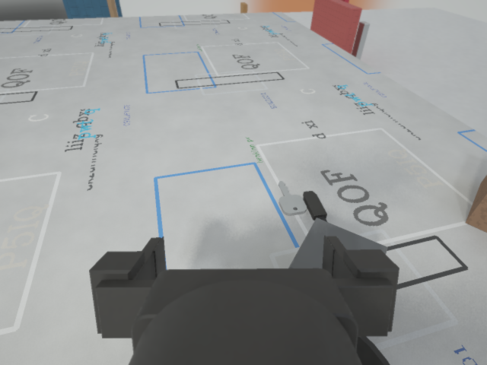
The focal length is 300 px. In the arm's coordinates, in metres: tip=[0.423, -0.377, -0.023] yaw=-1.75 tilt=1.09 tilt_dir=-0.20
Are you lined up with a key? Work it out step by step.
Key: at (291, 202)
Where the gripper would land if it went straight down: (241, 312)
Error right in the image ≈ 0.046 m
Error up in the image ≈ 0.101 m
Image right, in the arm's axes = (cos(yaw), sin(yaw)) = (cos(-1.75), sin(-1.75)) = (-0.178, -0.984)
Image up, in the arm's axes = (-sin(yaw), cos(yaw)) = (0.984, -0.178)
Move = error right × image right + error up × image up = 0.046 × (-0.178, -0.984) + 0.101 × (0.984, -0.178) = (0.091, -0.063) m
Target = tip + move = (0.423, -0.377) + (0.091, -0.063) = (0.514, -0.440) m
Length of the move = √(0.091² + (-0.063)²) = 0.111 m
Lined up (within 0.02 m)? 0.111 ≥ 0.02, so no
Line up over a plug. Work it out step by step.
Plug: at (314, 205)
Where the gripper would land if it went straight down: (241, 312)
Error right in the image ≈ 0.065 m
Error up in the image ≈ 0.094 m
Image right, in the arm's axes = (cos(yaw), sin(yaw)) = (cos(-1.75), sin(-1.75)) = (-0.178, -0.984)
Image up, in the arm's axes = (-sin(yaw), cos(yaw)) = (0.984, -0.178)
Move = error right × image right + error up × image up = 0.065 × (-0.178, -0.984) + 0.094 × (0.984, -0.178) = (0.081, -0.081) m
Target = tip + move = (0.423, -0.377) + (0.081, -0.081) = (0.504, -0.458) m
Length of the move = √(0.081² + (-0.081)²) = 0.115 m
Lined up already (within 0.02 m)? 0.115 ≥ 0.02, so no
